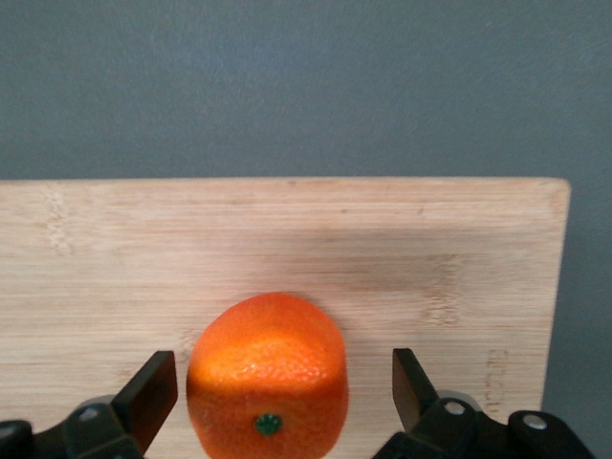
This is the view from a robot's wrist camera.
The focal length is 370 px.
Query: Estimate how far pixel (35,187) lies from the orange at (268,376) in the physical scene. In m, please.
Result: 0.140 m
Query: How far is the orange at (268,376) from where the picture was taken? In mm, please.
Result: 129 mm
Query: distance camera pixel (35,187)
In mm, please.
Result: 171 mm
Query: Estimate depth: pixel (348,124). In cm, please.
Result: 17.8 cm
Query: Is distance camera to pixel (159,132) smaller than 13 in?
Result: yes
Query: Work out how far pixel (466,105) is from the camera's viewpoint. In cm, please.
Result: 17.6 cm
